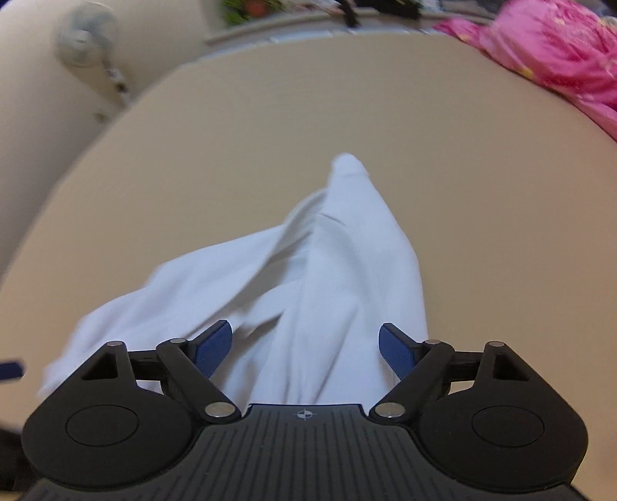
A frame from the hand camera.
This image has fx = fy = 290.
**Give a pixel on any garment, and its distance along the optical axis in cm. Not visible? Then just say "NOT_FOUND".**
column 339, row 269, 16.6 cm

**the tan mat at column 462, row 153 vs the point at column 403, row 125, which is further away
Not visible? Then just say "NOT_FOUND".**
the point at column 403, row 125

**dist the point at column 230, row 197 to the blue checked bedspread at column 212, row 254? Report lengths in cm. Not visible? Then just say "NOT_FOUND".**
NOT_FOUND

